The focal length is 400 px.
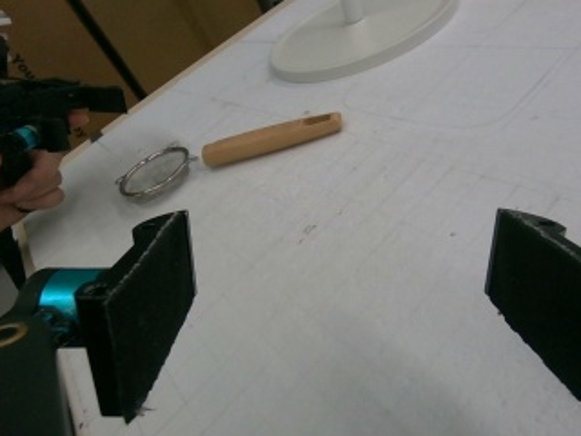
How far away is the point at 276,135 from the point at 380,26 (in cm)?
17.9

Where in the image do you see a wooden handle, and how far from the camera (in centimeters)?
(273,140), 31.3 centimeters

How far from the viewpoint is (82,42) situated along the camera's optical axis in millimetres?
1717

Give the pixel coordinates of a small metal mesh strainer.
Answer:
(153, 171)

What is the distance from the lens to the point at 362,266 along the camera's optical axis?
20.5cm

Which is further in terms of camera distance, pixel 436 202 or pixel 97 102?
pixel 97 102

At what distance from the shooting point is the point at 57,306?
0.071 metres

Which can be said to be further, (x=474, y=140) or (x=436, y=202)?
(x=474, y=140)

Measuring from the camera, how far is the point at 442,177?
8.91 inches

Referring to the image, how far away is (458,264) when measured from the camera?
0.183 metres

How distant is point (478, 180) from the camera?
0.212 metres

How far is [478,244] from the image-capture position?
0.185 m

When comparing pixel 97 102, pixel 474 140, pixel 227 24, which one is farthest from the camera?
pixel 227 24

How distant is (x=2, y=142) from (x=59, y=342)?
272 mm

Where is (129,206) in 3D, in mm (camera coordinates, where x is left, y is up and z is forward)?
(146, 11, 362)

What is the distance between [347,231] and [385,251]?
0.029 metres

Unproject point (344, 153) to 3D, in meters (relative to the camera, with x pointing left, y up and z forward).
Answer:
(-0.039, 0.046, 0.283)

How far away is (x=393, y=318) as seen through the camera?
177 mm

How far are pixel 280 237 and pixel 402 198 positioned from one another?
77 millimetres
